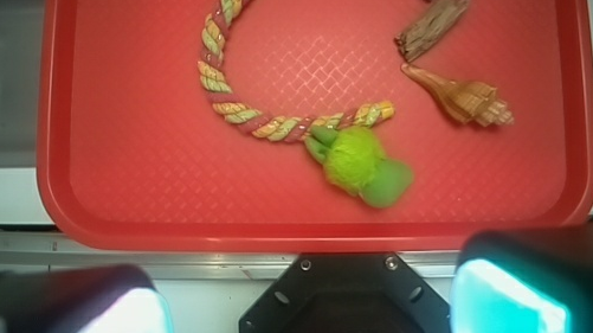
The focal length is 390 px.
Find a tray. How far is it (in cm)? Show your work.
Pixel: (123, 204)
Edge pixels: (43, 57), (590, 57)
Apparent size = 590 - 43 = 547 px
Actual size ~ 41.4 cm
Depth = focal length * actual size / apparent size = 390 * 41.4 / 547 = 29.5 cm
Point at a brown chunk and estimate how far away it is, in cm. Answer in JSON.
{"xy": [432, 29], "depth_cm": 27.9}
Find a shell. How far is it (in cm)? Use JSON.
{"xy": [463, 98], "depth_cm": 26.8}
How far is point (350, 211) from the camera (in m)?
0.289
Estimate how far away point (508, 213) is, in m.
0.291
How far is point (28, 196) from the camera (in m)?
0.289
